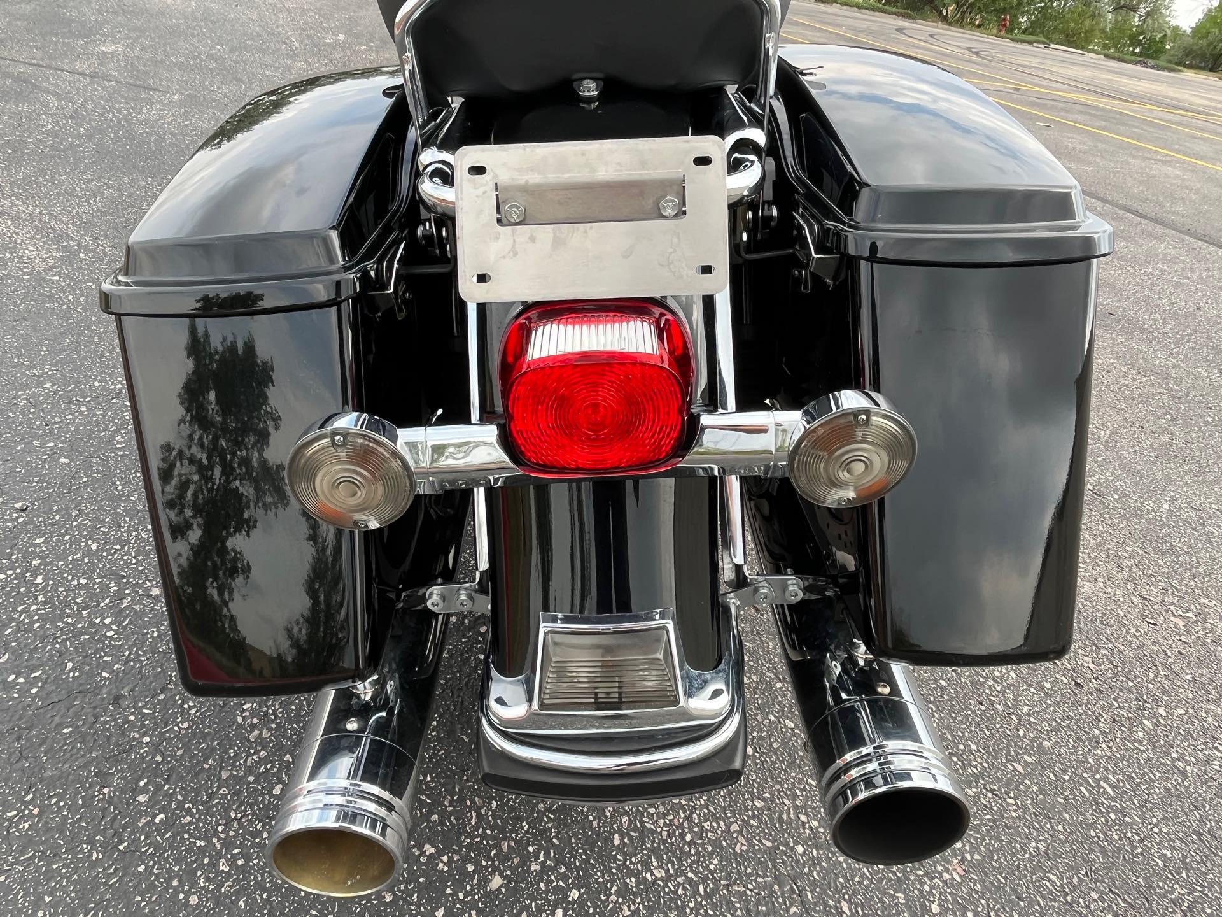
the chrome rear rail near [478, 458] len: 15.5 inches
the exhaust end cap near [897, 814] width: 4.1 inches
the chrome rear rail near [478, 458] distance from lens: 23.9 inches
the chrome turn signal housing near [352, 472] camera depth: 23.5 inches
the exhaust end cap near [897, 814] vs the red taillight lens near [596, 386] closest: The red taillight lens
